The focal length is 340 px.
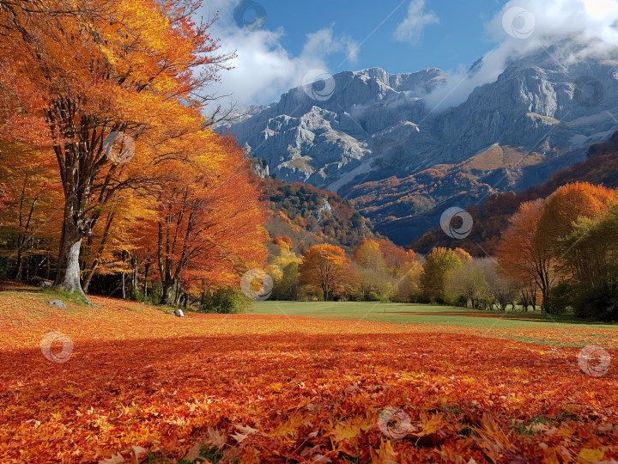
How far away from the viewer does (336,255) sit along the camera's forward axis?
214 feet

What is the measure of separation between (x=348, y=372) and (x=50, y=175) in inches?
783

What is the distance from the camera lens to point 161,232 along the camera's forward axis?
20.7 metres

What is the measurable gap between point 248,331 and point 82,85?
9.31m

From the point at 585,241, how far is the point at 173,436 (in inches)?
1217

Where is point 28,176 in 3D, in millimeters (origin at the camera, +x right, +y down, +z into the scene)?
(-14143, -2787, 17210)

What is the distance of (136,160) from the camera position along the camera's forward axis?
46.3ft

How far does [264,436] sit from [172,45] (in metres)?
13.7

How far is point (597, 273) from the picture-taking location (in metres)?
25.2

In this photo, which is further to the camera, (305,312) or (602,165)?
(602,165)

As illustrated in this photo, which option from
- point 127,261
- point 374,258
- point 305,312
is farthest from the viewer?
point 374,258

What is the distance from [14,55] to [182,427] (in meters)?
13.1

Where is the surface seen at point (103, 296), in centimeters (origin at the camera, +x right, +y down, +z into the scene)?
(-1314, 409, 2184)

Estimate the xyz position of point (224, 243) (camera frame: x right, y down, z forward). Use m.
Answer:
(-5.36, 0.74, 21.72)

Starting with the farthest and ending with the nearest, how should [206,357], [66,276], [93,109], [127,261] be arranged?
[127,261], [66,276], [93,109], [206,357]

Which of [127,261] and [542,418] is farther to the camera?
[127,261]

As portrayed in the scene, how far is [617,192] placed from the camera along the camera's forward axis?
26.0m

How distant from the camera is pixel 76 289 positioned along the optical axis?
14008mm

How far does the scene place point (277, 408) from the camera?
2971 mm

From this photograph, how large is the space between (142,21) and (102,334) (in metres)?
9.31

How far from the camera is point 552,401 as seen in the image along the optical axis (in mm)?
3146

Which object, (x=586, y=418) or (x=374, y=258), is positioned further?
(x=374, y=258)

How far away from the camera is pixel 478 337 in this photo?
10.3 m
